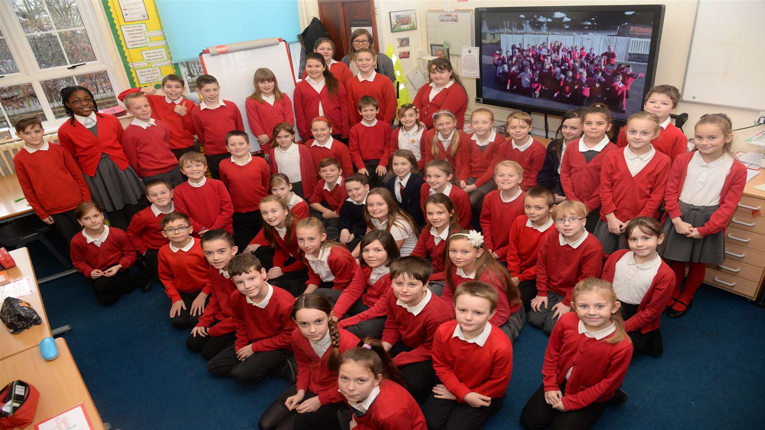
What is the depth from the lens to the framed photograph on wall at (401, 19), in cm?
524.2
